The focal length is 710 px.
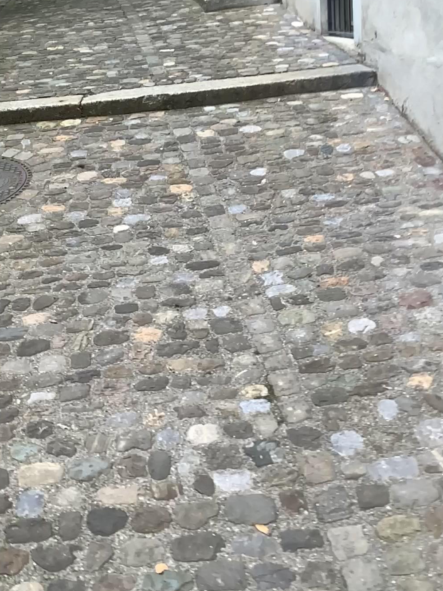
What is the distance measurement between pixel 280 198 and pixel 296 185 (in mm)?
137

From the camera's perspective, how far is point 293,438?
1902mm

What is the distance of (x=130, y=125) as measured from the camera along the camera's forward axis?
3.81 meters

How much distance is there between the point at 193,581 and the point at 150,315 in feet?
3.26

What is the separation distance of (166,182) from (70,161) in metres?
0.57

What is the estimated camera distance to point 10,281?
2568mm

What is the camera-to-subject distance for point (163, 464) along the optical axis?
72.2 inches

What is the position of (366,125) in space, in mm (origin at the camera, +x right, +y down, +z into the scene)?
(737, -865, 3599)

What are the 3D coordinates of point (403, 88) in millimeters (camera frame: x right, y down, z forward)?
(913, -1039, 3561)

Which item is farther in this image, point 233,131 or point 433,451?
point 233,131

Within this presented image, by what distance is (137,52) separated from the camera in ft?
16.1

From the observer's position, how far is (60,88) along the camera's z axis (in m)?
4.25

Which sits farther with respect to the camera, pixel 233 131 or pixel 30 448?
pixel 233 131

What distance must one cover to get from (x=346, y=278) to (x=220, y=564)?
1.19 meters

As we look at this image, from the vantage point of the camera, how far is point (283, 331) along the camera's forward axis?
7.45 feet

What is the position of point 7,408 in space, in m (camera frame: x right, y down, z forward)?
(-0.61, 0.32, 2.01)

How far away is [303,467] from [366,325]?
62cm

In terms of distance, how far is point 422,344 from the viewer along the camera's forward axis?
84.9 inches

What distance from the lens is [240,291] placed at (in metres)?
2.47

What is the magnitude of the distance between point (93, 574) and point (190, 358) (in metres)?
0.76
